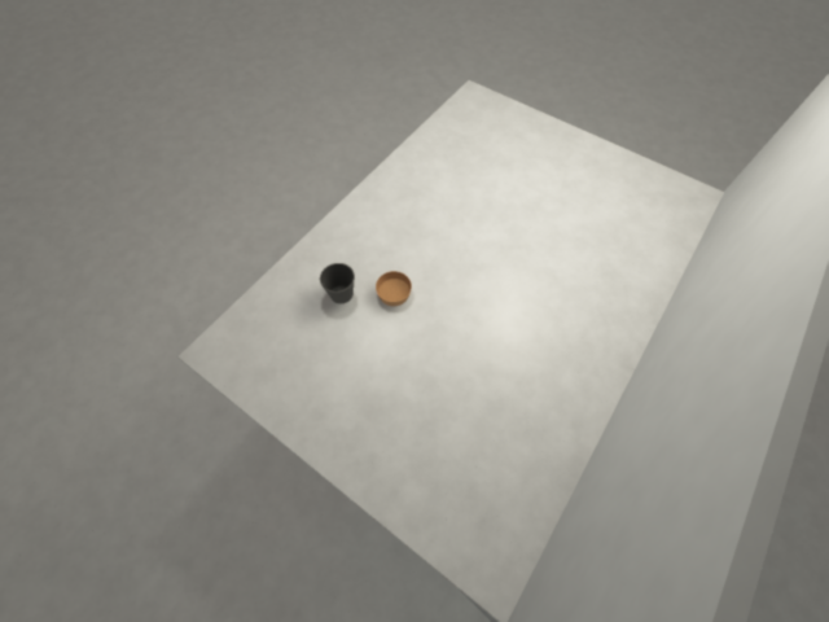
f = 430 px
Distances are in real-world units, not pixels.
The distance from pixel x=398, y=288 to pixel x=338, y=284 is 0.148 m.
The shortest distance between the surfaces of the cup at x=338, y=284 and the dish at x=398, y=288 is 0.051 m.
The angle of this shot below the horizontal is 62 deg.
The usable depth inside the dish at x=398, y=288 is 0.026 m.
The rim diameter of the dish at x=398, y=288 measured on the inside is 0.084 m.
